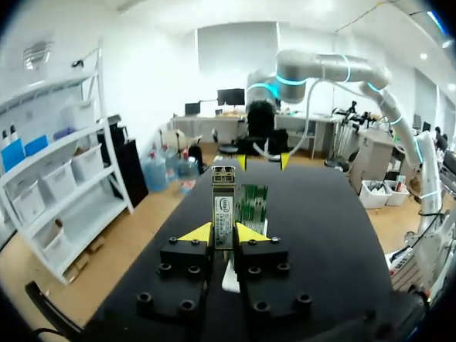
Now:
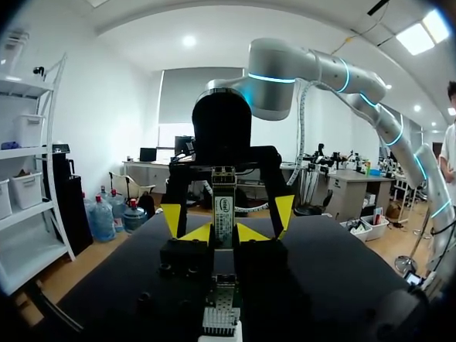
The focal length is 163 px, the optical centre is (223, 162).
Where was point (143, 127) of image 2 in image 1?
[185, 82]
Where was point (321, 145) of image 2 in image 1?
[354, 102]
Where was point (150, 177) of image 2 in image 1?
[194, 129]
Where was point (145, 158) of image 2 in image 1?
[190, 111]
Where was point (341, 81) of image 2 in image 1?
[342, 77]
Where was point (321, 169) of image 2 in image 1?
[353, 125]
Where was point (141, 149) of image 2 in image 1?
[186, 105]
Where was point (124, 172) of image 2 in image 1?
[171, 127]
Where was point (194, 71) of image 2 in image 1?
[227, 28]
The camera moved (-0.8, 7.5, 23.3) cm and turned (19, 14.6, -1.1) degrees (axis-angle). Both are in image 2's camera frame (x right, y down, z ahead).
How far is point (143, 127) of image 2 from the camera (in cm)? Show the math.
In image 1: (185, 82)
Lens distortion: too large to triangulate
Estimated depth ≈ 287.7 cm
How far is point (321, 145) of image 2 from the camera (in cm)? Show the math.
In image 1: (354, 102)
Lens distortion: too large to triangulate
Estimated depth ≈ 192.9 cm
